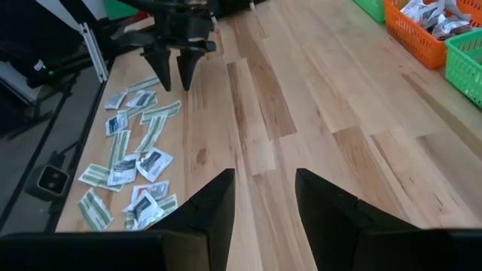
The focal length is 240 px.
- To drag the green basket seen at (464,44) across to the green-and-white strip seen at (169,110), does it go up or down in the image?
- Down.
- Say left or right: where is the gripper relative to the green-and-white strip seen at (169,110) in the picture?
- Right.
- Along the horizontal axis of the image, is the orange basket seen at (427,48) left or right of the green-and-white strip seen at (169,110)?
- Right.
